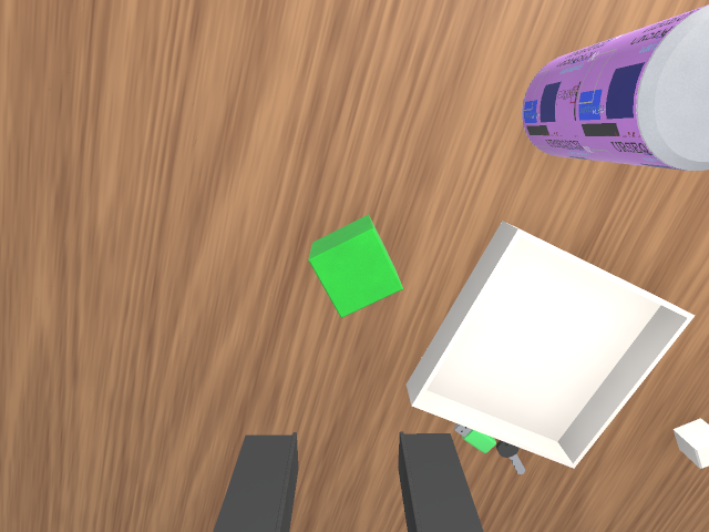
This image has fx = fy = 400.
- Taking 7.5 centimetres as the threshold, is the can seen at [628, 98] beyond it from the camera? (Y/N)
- Y.
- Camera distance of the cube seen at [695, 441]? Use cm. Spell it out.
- Thirty-five centimetres.
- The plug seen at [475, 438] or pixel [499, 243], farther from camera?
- The plug seen at [475, 438].
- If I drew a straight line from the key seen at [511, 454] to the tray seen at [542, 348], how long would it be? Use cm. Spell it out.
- Eleven centimetres.
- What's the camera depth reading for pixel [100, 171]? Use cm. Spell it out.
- Twenty-eight centimetres.
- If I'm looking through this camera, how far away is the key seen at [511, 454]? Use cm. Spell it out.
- Thirty-seven centimetres.
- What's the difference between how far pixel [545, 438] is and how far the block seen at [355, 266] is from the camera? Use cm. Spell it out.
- Ten centimetres.
